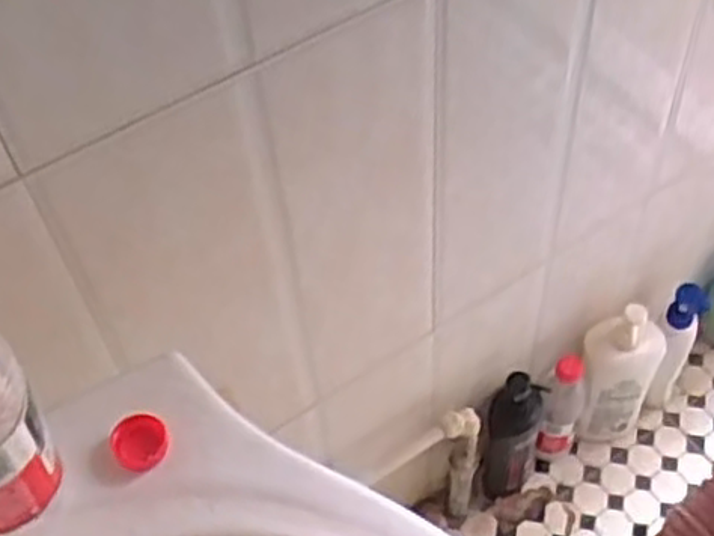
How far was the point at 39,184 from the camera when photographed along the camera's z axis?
0.590 m

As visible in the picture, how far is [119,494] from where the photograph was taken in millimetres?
570

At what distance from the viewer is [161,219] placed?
26.32 inches

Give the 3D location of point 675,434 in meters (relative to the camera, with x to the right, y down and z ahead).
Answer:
(0.459, 0.240, 1.410)

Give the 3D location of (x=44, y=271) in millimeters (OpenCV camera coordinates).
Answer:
(-199, 2, 633)

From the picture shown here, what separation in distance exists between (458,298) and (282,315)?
25.9cm

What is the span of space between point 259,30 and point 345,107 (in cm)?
11.5

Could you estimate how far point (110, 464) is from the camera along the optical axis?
581mm

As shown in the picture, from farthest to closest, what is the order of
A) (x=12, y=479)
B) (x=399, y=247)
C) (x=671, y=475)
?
(x=671, y=475)
(x=399, y=247)
(x=12, y=479)

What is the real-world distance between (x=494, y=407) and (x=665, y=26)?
51.3 centimetres

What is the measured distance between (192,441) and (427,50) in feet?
1.090

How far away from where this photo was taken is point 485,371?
1179 millimetres

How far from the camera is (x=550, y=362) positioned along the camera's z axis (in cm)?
124.3

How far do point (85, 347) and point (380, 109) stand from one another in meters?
0.273

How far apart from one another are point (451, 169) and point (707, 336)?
2.635 ft

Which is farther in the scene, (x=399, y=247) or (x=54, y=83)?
(x=399, y=247)

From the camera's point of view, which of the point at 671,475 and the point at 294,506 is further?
the point at 671,475

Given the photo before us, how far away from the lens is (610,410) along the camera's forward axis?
132.0 centimetres

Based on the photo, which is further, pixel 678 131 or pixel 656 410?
pixel 656 410

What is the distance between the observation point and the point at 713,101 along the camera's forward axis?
109.1cm

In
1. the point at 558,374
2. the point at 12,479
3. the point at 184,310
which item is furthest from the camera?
the point at 558,374

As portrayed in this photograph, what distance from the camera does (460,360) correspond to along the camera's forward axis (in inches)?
44.19

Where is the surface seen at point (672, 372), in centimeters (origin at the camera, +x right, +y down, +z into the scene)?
(45.2, 15.0, 140.0)
